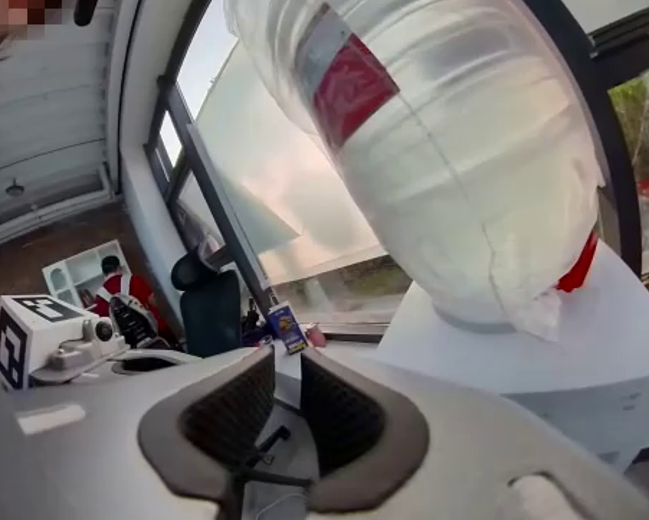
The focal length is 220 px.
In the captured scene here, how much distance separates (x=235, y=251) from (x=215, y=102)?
913 millimetres

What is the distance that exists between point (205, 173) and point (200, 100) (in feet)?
1.611

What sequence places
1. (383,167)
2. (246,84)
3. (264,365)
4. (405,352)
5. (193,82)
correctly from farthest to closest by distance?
(193,82) → (246,84) → (405,352) → (383,167) → (264,365)

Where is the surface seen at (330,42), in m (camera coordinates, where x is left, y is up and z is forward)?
(-0.011, 0.160, 0.119)

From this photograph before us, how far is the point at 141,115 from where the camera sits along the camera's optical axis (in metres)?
1.236

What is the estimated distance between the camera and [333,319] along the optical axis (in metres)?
1.284

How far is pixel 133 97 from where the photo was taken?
1.008 metres

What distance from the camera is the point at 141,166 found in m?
1.575

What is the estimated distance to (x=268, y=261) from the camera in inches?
51.01

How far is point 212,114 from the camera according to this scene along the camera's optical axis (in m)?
1.017

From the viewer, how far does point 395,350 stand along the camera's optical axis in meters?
0.242

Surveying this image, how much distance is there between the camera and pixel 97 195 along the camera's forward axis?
1.646m

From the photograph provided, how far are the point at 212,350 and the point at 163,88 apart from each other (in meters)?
1.797

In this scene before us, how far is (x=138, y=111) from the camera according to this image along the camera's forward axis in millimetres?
1172

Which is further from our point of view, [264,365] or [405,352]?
[405,352]

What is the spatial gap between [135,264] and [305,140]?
256.9 centimetres

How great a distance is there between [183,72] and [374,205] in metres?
1.776

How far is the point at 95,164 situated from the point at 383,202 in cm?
313.0

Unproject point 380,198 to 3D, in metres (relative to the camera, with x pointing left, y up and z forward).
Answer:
(-0.048, 0.051, 0.178)

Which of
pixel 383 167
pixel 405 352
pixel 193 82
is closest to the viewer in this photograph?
pixel 383 167

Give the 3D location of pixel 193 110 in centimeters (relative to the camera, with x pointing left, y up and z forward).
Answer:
(85.4, 101.4, 110.4)

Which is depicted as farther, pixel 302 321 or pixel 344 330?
pixel 302 321
